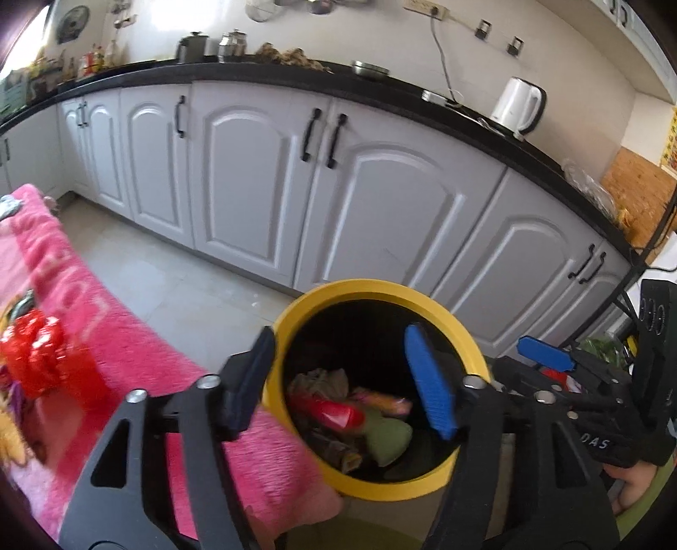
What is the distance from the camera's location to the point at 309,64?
28.81 inches

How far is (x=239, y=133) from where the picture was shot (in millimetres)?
550

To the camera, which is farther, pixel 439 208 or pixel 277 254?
pixel 277 254

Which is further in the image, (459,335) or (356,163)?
(356,163)

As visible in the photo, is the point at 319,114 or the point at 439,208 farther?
the point at 439,208

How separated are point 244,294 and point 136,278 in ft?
1.552

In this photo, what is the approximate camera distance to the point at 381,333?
0.382 meters

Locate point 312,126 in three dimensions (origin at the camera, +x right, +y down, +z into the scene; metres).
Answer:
(-0.055, -0.304, 0.496)

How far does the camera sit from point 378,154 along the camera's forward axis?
51.2cm

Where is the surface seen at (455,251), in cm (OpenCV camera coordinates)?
(29.2, -4.4, 60.7)

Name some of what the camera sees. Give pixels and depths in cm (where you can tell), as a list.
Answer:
- white electric kettle (516, 106): 59.0 cm
- shiny red wrapper (38, 360)
- tiled floor (169, 288): 83.0 cm
- pink blanket (127, 339): 15.6 cm
- black tabletop (381, 91): 41.0 cm
- red-capped candy tube (334, 413)

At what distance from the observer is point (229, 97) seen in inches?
19.30

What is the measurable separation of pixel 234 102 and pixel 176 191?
0.388 m

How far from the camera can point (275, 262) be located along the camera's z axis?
79.4 cm

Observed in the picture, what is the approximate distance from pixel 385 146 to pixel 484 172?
8.66 inches

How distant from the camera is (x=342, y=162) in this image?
54.5 centimetres

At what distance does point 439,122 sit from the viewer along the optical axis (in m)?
0.419

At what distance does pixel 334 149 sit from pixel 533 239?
528 millimetres
